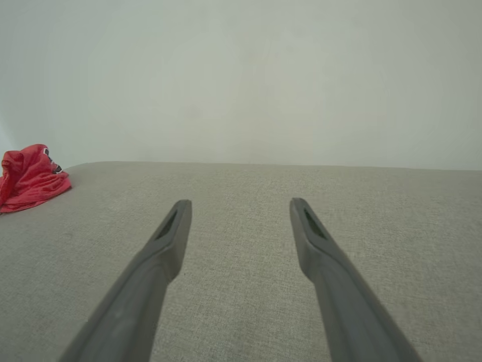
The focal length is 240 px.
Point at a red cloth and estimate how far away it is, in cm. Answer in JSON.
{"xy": [33, 181], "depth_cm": 40.6}
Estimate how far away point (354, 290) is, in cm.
6.8
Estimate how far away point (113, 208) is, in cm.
35.2
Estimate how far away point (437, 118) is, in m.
0.464
